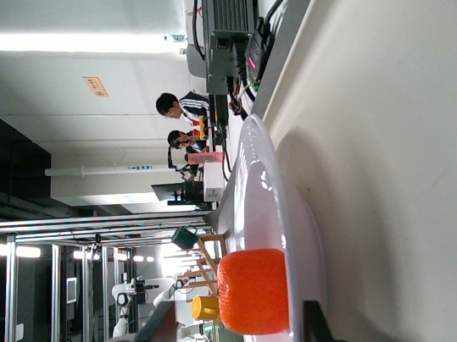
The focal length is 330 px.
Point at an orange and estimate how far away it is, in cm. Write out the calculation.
Location: (253, 287)
Edge pixels: (250, 250), (255, 333)
Apparent size = sqrt((255 - 250)^2 + (333 - 250)^2) = 83 px
Real size ≈ 6.0 cm
Depth = focal length * real size / apparent size = 330 * 6.0 / 83 = 23.9 cm
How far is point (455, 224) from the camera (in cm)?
9.5
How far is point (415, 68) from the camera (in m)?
0.108
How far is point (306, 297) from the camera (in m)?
0.176
